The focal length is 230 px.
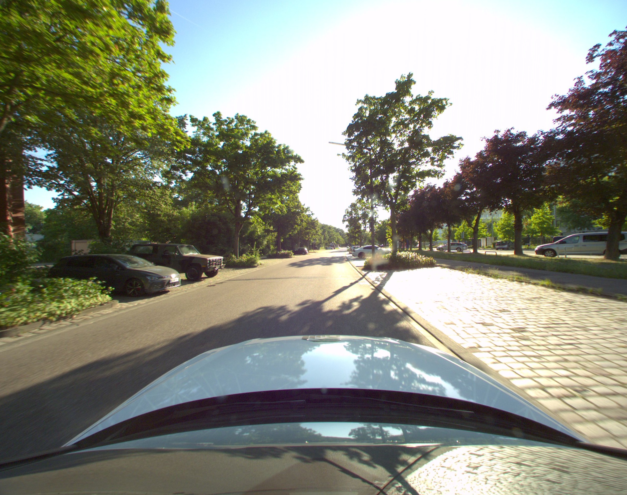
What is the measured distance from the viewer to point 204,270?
12119 millimetres

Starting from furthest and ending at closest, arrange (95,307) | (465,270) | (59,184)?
1. (59,184)
2. (465,270)
3. (95,307)

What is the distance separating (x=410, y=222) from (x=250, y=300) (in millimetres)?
42113

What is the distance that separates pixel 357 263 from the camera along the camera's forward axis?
20849 millimetres

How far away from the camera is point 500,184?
19.2 m

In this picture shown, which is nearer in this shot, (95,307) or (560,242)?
(95,307)

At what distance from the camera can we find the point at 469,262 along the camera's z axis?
15.2 m

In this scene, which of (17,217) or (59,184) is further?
(17,217)

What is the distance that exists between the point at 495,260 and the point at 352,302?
39.2 feet

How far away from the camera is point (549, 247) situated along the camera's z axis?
1804 centimetres

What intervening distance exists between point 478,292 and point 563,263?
26.9ft

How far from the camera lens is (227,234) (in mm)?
28558

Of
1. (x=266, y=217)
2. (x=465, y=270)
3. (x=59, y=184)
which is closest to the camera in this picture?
(x=465, y=270)

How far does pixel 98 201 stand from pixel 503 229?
5523cm

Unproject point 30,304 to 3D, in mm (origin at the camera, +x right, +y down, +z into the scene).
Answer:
(-6430, 1283, 5240)

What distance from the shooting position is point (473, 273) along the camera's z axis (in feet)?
34.8

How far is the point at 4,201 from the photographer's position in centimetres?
1585

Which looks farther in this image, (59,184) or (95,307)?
(59,184)

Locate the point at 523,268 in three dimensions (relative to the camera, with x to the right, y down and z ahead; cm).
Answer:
(956, 104, 1091)

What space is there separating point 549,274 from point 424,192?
105 feet

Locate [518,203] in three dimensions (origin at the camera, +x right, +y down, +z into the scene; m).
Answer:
(16.00, -3.38, 18.73)

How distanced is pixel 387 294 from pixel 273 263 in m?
18.4

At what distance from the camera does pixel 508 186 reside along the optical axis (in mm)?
18578
